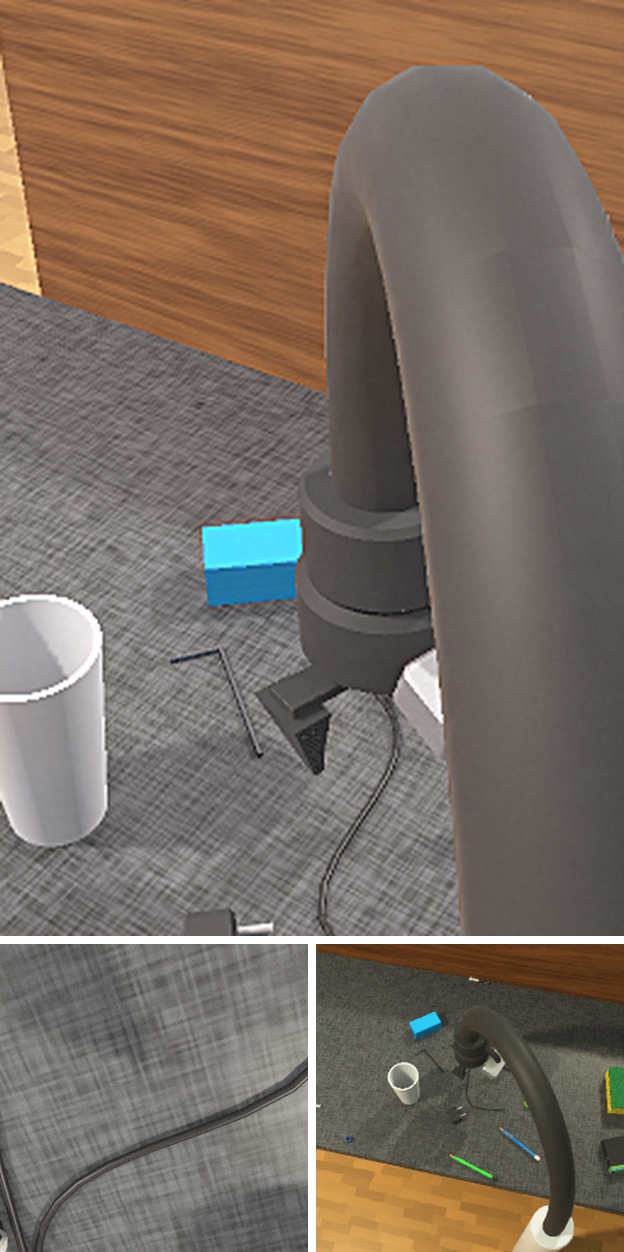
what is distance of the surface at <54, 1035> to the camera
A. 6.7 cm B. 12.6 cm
B
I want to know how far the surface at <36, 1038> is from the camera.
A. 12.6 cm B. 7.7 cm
A
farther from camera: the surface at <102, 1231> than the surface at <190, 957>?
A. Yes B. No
A
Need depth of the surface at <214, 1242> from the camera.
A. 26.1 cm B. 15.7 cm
B
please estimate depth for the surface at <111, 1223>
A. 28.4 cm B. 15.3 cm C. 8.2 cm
B
